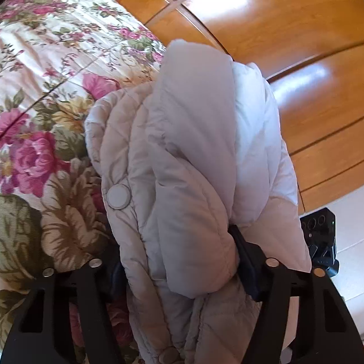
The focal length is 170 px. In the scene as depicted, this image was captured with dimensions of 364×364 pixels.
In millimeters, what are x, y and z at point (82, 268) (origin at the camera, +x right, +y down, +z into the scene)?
(-48, 41, 66)

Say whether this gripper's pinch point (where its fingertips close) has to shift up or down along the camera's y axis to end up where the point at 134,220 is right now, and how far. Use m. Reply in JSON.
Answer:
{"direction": "up", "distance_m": 0.020}

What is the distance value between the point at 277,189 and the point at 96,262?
0.143m

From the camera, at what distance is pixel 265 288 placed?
61 millimetres

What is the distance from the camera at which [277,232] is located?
11.3cm

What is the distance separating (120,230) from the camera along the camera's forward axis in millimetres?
83

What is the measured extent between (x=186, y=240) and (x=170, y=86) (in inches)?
3.07

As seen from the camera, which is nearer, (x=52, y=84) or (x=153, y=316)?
(x=153, y=316)

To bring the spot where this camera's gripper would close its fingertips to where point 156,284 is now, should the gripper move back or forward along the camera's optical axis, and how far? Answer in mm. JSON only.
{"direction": "back", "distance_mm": 51}

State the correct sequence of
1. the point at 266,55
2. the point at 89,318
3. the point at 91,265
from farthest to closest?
the point at 266,55 > the point at 91,265 > the point at 89,318

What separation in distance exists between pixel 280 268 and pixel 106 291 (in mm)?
82

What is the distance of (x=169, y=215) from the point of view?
2.98 inches

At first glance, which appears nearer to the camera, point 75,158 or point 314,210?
point 75,158

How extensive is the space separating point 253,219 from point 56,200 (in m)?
0.132

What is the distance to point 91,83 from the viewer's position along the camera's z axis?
145 millimetres

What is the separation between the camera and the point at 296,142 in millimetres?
650

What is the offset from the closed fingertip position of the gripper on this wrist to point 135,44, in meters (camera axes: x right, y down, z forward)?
(-0.099, -0.323, 0.135)

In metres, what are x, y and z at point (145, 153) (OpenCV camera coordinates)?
(-0.018, -0.015, 0.086)

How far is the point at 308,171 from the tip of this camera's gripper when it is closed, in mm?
971

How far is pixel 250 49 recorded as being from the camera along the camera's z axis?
15.34 inches

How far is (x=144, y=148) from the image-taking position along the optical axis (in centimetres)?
8.8

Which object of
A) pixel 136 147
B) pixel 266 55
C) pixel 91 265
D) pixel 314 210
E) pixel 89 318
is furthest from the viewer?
pixel 314 210

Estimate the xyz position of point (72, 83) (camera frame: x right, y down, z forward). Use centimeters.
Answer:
(-10.7, -9.7, 12.4)

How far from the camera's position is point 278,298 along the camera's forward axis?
49mm

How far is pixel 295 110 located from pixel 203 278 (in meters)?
0.711

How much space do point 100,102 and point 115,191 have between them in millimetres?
66

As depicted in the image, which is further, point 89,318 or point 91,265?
point 91,265
